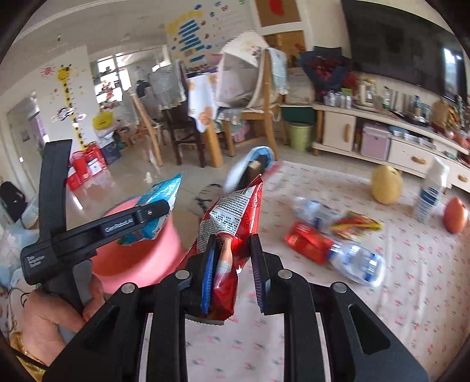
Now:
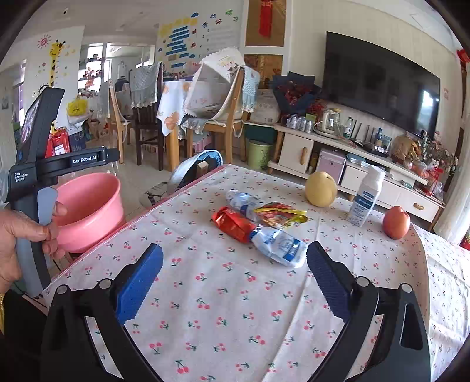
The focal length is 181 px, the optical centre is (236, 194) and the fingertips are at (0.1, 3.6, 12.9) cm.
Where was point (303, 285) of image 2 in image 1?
[379, 302]
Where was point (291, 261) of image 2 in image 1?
[370, 281]
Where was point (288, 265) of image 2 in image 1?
[367, 285]
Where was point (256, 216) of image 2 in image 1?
[331, 229]
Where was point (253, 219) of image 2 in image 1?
[326, 232]
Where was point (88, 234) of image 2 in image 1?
[146, 278]
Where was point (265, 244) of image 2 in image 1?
[345, 265]
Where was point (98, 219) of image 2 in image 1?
[157, 262]
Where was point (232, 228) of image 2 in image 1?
[307, 248]
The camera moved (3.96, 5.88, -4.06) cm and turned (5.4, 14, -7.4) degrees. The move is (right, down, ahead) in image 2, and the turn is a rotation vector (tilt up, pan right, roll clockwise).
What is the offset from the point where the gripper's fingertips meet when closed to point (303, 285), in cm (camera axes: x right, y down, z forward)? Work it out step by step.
Same point in image 1: (379, 302)
Lens distortion: too large to triangulate
Depth by eye ≈ 22.0 cm
Right of the camera ≈ 9.4 cm
Down from the camera ≈ 12.8 cm
From the fingertips = (right, down, depth) - fingertips = (9.4, 12.8, 22.0) - (0.1, 3.6, 12.9) = (9.3, 9.2, 9.1) cm
Between the fingers? no
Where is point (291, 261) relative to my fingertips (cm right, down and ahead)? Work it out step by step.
Same point in image 1: (370, 281)
Lens distortion: too large to triangulate
Depth by eye ≈ 23.6 cm
Right of the camera ≈ 7.9 cm
Down from the camera ≈ 9.5 cm
From the fingertips = (right, down, depth) - fingertips = (7.9, 9.5, 23.6) - (0.1, 3.6, 12.9) = (7.8, 5.9, 10.7) cm
Between the fingers? no
